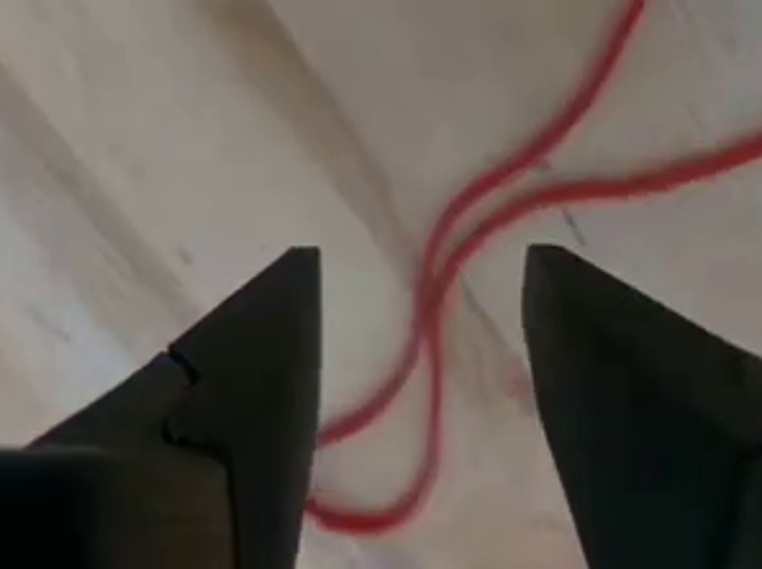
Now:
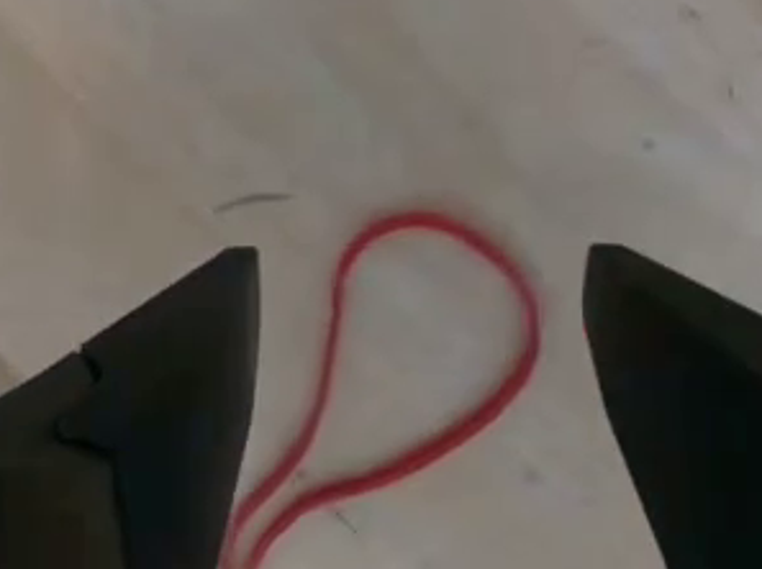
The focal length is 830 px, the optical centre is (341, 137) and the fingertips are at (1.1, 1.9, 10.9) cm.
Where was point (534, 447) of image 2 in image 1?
out of view
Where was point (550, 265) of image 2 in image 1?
out of view
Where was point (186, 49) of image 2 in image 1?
out of view
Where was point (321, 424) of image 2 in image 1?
[582, 122]
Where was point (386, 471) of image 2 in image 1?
[644, 180]
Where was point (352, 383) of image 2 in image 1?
[636, 75]
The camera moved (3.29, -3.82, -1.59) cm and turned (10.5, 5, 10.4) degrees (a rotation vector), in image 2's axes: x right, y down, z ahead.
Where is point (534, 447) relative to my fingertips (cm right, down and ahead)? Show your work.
Same point in image 1: out of view, so can't triangulate
Estimated depth ≈ 15.4 cm
Right of the camera = (x - centre x) · depth / focal length = (534 - 341) · 15.4 / 830 = 3.6 cm
Down from the camera = (y - centre y) · depth / focal length = (447 - 137) · 15.4 / 830 = 5.8 cm
Offset = (right, down, depth) - fingertips = (3.6, 5.8, 15.4) - (1.1, 1.9, 10.9) = (2.5, 3.9, 4.5) cm
Is that point where the fingertips would close? no
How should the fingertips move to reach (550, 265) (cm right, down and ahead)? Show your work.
Same point in image 1: out of view, so can't triangulate
Estimated depth ≈ 14.6 cm
Right of the camera = (x - centre x) · depth / focal length = (550 - 341) · 14.6 / 830 = 3.7 cm
Down from the camera = (y - centre y) · depth / focal length = (265 - 137) · 14.6 / 830 = 2.3 cm
Offset = (right, down, depth) - fingertips = (3.7, 2.3, 14.6) - (1.1, 1.9, 10.9) = (2.6, 0.4, 3.7) cm
Is that point where the fingertips would close? no
